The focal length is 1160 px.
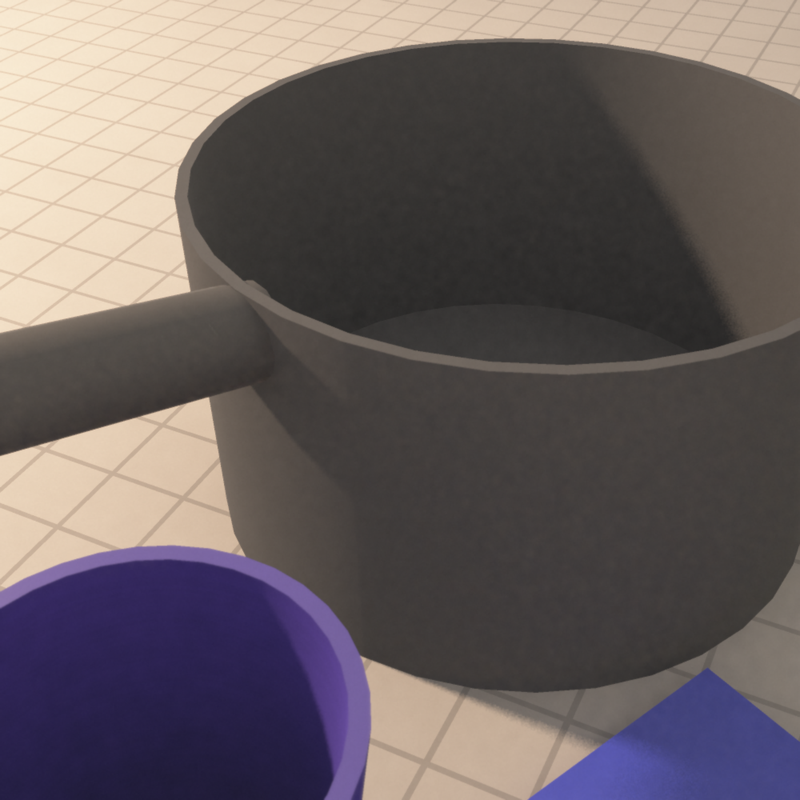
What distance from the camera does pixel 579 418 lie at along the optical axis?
221mm

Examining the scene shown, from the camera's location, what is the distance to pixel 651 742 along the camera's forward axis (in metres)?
0.255

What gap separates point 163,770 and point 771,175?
228 millimetres

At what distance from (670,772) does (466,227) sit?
0.194 metres

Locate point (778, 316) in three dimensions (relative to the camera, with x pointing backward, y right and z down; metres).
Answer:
(-0.334, 0.109, -0.024)

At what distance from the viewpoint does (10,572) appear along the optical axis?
1.007ft

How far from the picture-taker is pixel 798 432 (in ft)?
0.815

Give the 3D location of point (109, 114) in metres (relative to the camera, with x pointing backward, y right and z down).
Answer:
(-0.538, -0.134, -0.132)

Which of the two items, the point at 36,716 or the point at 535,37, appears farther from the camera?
the point at 535,37

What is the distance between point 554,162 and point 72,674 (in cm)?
24.1

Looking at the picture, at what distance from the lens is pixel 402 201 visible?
370 millimetres

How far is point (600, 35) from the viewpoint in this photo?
611 millimetres

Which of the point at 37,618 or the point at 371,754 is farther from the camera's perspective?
the point at 371,754

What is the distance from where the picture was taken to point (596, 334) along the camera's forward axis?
1.263 ft

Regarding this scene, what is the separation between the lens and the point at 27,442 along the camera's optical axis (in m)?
0.211

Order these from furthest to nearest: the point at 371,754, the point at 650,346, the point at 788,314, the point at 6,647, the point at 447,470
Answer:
the point at 650,346
the point at 788,314
the point at 371,754
the point at 447,470
the point at 6,647

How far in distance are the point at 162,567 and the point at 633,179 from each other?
0.764 feet
